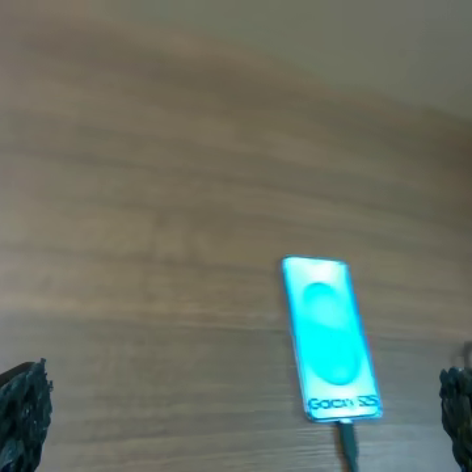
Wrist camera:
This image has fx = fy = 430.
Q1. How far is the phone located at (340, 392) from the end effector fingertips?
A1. Around 28 cm, I'd say.

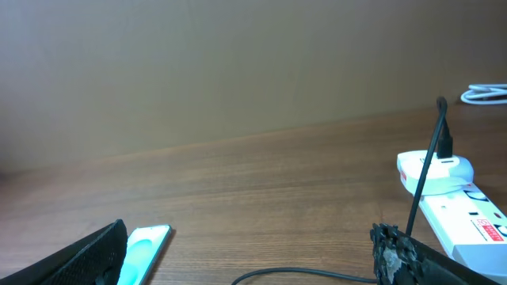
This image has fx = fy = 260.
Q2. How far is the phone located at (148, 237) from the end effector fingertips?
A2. Around 34 cm, I'd say.

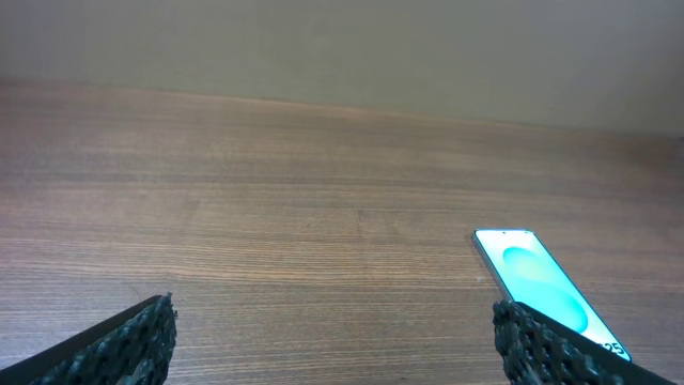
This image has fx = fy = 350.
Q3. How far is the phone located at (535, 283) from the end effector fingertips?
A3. Around 28 cm, I'd say.

